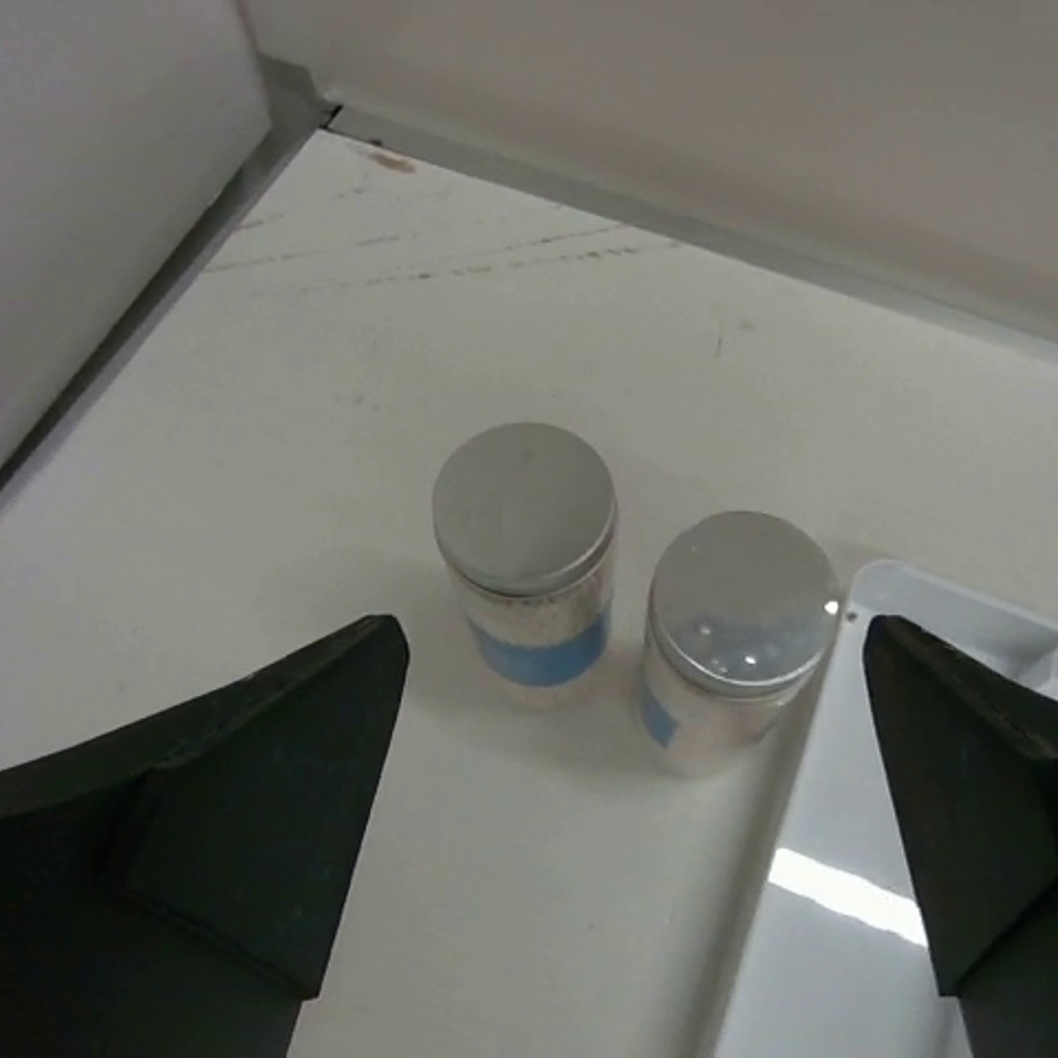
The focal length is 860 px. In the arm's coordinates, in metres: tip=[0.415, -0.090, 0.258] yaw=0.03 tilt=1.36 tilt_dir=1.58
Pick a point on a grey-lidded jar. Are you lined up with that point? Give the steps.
Grey-lidded jar: at (525, 494)
Going straight down, the gripper lands at: (585, 843)
Gap right in the image ≈ -0.026 m
Gap up in the image ≈ 0.085 m
Image right, in the arm's axes = (cos(yaw), sin(yaw)) = (cos(0.03), sin(0.03)) = (1.000, 0.030)
Image up, in the arm's axes = (-sin(yaw), cos(yaw)) = (-0.030, 1.000)
Move = gap right × image right + gap up × image up = -0.026 × (1.000, 0.030) + 0.085 × (-0.030, 1.000) = (-0.029, 0.084) m
New position = tip + move = (0.415, -0.090) + (-0.029, 0.084) = (0.386, -0.006) m
Length of the move = √((-0.029)² + 0.084²) = 0.089 m
Lined up (within 0.02 m)? 0.089 ≥ 0.02, so no
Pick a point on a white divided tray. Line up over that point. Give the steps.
White divided tray: at (829, 975)
Going straight down, the gripper lands at: (585, 843)
Gap right in the image ≈ 0.103 m
Gap up in the image ≈ -0.051 m
Image right, in the arm's axes = (cos(yaw), sin(yaw)) = (cos(0.03), sin(0.03)) = (1.000, 0.030)
Image up, in the arm's axes = (-sin(yaw), cos(yaw)) = (-0.030, 1.000)
Move = gap right × image right + gap up × image up = 0.103 × (1.000, 0.030) + (-0.051) × (-0.030, 1.000) = (0.105, -0.048) m
New position = tip + move = (0.415, -0.090) + (0.105, -0.048) = (0.520, -0.138) m
Length of the move = √(0.105² + (-0.048)²) = 0.115 m
Lined up to begin with (within 0.02 m)? 0.115 ≥ 0.02, so no
